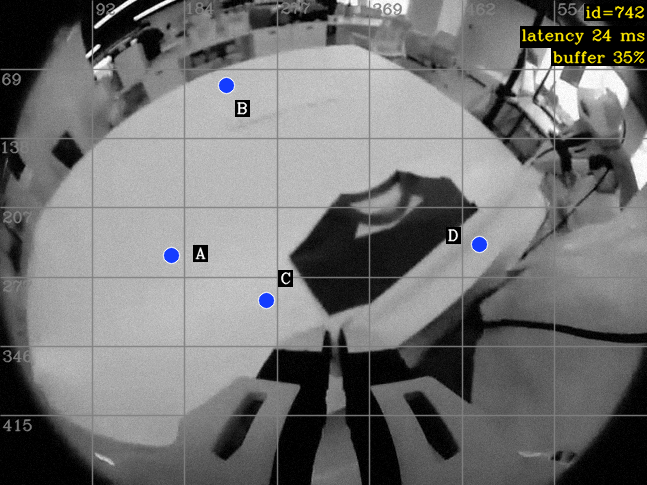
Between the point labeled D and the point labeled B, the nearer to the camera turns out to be the point labeled D.
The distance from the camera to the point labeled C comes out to 0.265 m.
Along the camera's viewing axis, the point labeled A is 0.280 m out.
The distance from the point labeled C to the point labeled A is 0.188 m.
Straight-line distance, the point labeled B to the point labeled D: 0.832 m.
